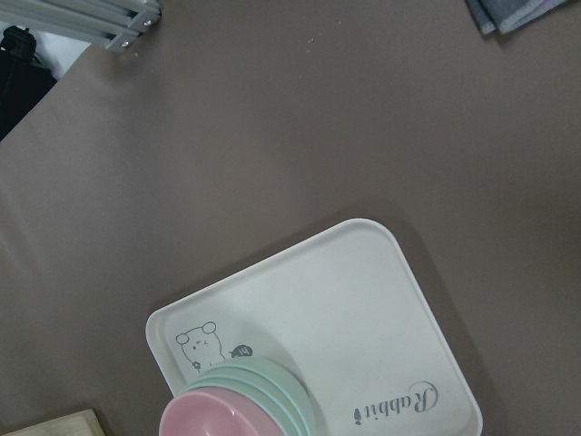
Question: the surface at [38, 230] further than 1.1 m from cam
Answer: no

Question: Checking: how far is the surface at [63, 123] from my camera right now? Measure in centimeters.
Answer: ~48.2 cm

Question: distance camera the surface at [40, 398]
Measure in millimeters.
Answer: ~592 mm

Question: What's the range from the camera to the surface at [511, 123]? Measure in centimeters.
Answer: ~31.2 cm

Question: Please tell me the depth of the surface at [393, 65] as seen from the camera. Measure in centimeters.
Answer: ~33.5 cm

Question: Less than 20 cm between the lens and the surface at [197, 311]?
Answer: no

